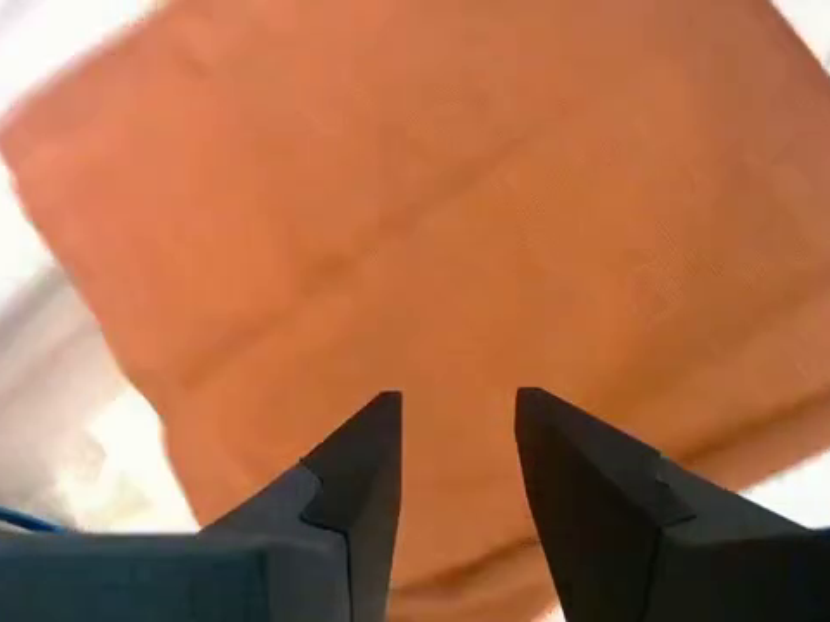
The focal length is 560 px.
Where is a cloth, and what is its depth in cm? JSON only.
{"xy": [450, 199], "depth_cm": 18.9}
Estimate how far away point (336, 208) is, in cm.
19.3
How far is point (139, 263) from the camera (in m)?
0.20
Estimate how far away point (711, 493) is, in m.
0.07
